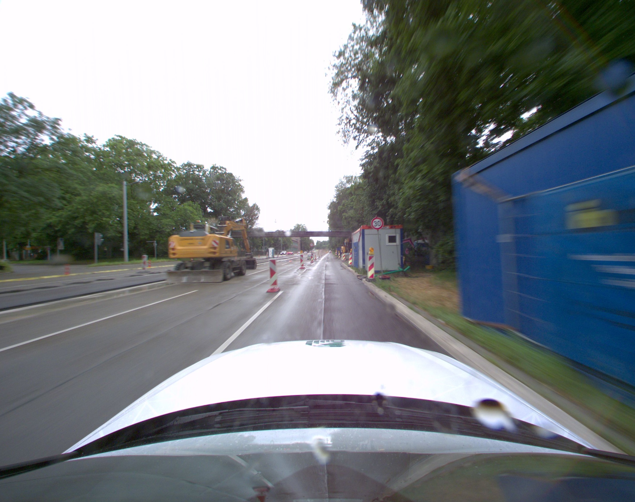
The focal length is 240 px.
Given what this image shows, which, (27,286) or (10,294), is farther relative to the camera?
(27,286)

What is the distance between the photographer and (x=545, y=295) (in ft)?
8.97

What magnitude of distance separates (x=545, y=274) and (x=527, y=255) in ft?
1.17

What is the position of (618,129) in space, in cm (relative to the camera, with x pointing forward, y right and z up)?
(204, 255, 102)

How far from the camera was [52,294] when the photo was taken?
890 cm

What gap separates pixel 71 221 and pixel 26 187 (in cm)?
2265

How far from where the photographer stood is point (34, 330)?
186 inches

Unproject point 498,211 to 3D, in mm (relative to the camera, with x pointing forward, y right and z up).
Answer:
(3456, 2567, 539)

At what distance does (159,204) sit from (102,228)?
11785mm

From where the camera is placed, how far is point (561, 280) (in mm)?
2532

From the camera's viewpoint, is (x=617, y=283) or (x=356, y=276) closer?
(x=617, y=283)

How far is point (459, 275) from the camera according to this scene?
452cm

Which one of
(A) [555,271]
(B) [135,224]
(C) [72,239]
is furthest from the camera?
(B) [135,224]

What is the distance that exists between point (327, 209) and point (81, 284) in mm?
60105

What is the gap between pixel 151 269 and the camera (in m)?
21.3

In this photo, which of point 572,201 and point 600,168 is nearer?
point 600,168

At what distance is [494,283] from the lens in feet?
11.9

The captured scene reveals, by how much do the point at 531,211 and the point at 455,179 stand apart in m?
1.81

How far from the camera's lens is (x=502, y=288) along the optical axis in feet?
11.3

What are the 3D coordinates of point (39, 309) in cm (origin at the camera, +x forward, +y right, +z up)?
(669, -795, -166)

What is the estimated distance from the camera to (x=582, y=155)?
233 cm

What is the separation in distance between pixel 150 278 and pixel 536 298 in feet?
56.0

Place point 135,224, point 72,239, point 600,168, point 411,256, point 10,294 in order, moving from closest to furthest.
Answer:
point 600,168
point 10,294
point 411,256
point 72,239
point 135,224
